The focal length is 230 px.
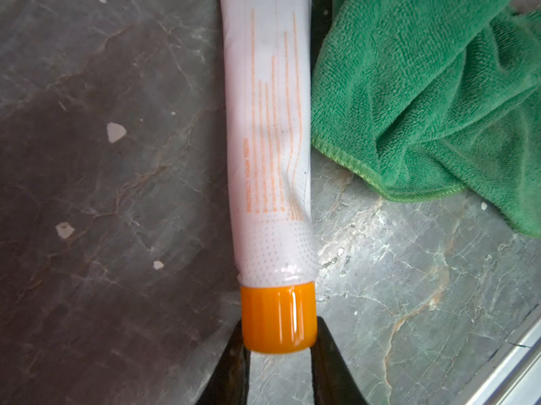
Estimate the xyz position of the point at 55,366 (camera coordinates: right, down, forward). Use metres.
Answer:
(-0.099, 0.071, 0.109)

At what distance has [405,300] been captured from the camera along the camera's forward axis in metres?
0.133

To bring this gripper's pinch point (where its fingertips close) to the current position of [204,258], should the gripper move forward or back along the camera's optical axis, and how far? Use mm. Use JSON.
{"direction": "forward", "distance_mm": 22}

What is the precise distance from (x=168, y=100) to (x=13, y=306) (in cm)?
11.2

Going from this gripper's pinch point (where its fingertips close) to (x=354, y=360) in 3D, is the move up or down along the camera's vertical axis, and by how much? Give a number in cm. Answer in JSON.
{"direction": "down", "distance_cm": 3.5}

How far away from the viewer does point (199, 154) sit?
117 millimetres

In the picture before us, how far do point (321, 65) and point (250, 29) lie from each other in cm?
3.5

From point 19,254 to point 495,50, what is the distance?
0.250 metres

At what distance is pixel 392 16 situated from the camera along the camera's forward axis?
0.339 ft

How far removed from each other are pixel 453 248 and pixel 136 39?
0.208 meters

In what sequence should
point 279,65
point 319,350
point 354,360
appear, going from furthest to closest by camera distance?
1. point 354,360
2. point 279,65
3. point 319,350

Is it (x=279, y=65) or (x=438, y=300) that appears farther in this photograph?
(x=438, y=300)

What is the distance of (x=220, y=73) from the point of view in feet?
0.388

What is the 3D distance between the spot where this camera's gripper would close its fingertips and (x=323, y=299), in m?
0.040

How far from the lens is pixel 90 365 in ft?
0.365

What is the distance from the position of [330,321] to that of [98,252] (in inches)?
4.84

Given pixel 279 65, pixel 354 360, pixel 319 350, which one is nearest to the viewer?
pixel 319 350

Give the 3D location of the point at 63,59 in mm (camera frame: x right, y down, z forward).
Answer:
(-96, -62, 109)

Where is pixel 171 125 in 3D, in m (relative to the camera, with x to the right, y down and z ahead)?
(-0.049, -0.036, 0.115)

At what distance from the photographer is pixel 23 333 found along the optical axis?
0.353 ft

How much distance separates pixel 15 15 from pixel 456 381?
0.976 ft

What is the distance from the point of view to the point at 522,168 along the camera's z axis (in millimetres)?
133

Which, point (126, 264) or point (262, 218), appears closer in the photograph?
point (262, 218)

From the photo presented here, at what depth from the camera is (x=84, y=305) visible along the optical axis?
0.364 ft

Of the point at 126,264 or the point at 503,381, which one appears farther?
the point at 503,381

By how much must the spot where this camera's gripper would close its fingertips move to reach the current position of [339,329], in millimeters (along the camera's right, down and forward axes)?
(35, 18, 32)

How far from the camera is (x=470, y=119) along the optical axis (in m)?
0.118
